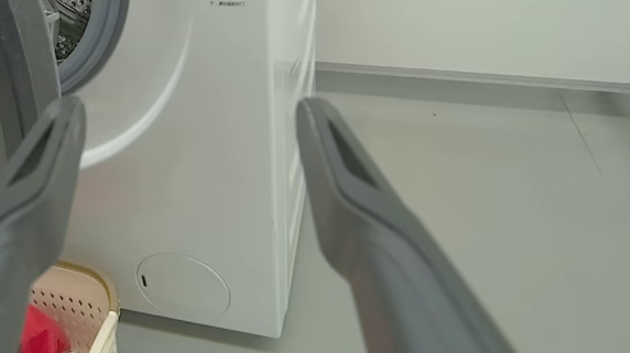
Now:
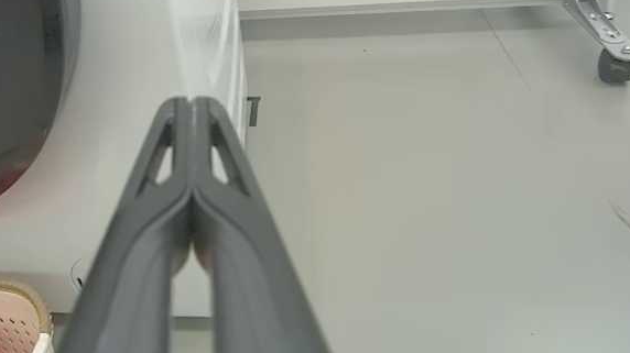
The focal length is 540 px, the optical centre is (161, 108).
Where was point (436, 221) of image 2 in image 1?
[490, 282]
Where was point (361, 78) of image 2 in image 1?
[430, 139]
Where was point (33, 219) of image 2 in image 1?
[113, 212]
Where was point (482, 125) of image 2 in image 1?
[548, 199]
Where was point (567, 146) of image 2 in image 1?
out of view
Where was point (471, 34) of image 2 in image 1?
[547, 112]
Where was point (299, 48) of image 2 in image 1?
[371, 104]
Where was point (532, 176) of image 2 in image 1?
[593, 253]
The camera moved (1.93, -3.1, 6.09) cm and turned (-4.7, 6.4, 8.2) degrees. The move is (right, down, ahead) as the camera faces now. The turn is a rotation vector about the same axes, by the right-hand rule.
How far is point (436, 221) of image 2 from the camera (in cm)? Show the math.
In image 1: (490, 282)
Lens distortion: too large to triangulate
Estimated depth ≈ 60.6 cm
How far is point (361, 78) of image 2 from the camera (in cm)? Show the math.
In image 1: (430, 139)
Lens distortion: small
With the camera's turn undone = (430, 139) rotated by (4.7, -6.4, -8.2) degrees = (357, 62)
Disparity in y = 62 - 78 = -16 px
Pixels from centre = 62 - 108 = -46 px
Depth = (focal length * move down - pixels from centre * move ahead) / disparity = (540 * (-3.1) - (-46) * 6.09) / (-16) = (-1674 - (-280.14)) / (-16) = -1393.86 / (-16) = 87.1 cm
